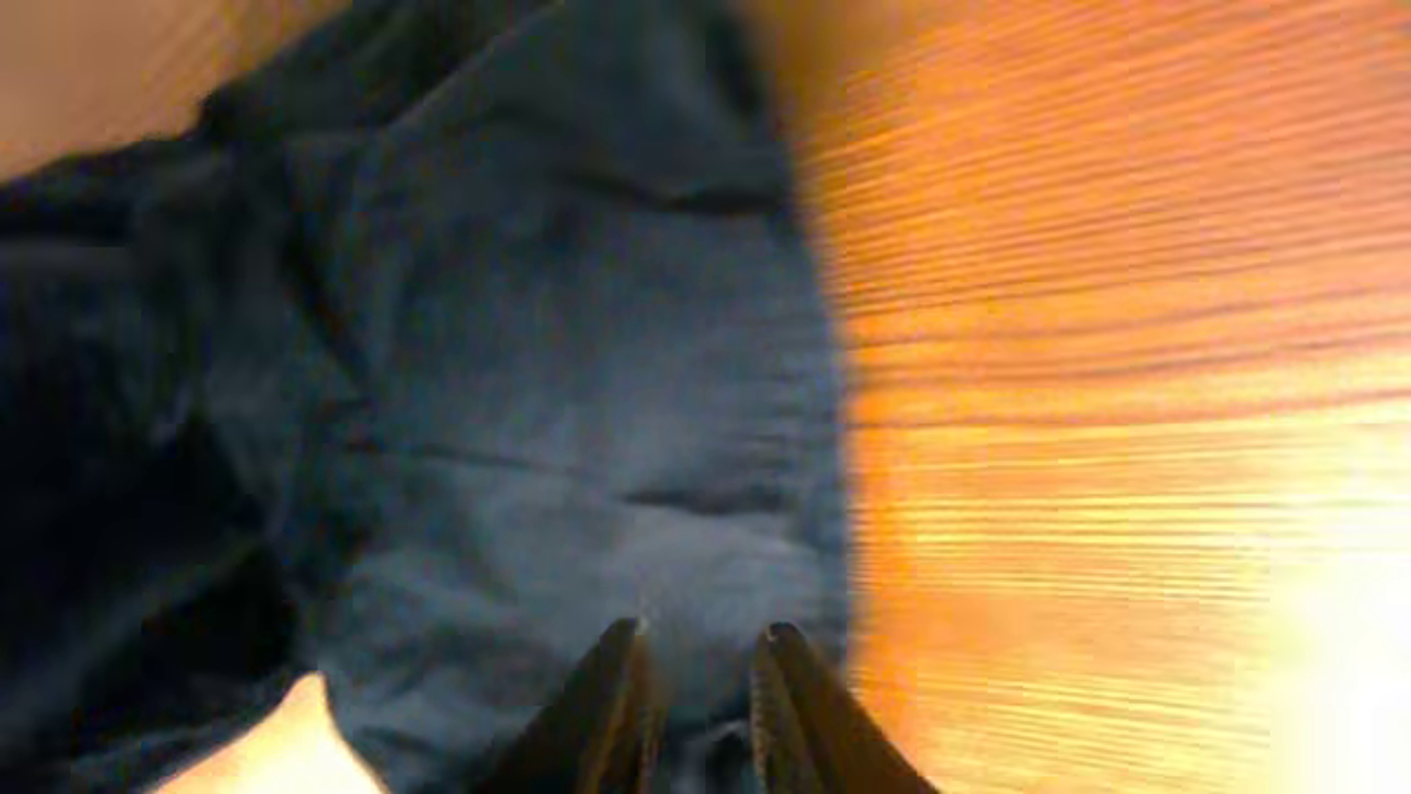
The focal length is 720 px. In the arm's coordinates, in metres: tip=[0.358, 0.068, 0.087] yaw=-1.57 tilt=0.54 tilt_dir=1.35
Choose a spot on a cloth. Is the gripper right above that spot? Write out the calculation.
Cloth: at (424, 378)
Where the gripper would land: (901, 431)
Error right in the picture ≈ -0.159 m
Error up in the picture ≈ -0.008 m (measured parallel to the ground, though from here the point appears above the landing spot)
Picture right, in the arm's axes = (cos(yaw), sin(yaw)) = (cos(-1.57), sin(-1.57)) = (0.001, -1.000)
Picture up, in the arm's axes = (-sin(yaw), cos(yaw)) = (1.000, 0.001)
Move = error right · picture right + error up · picture up = -0.159 · (0.001, -1.000) + (-0.008) · (1.000, 0.001) = (-0.008, 0.159) m
Goal = tip + move = (0.358, 0.068) + (-0.008, 0.159) = (0.350, 0.227) m
Distance to move = √((-0.008)² + 0.159²) = 0.159 m
Lined up (within 0.02 m)? 0.159 ≥ 0.02, so no
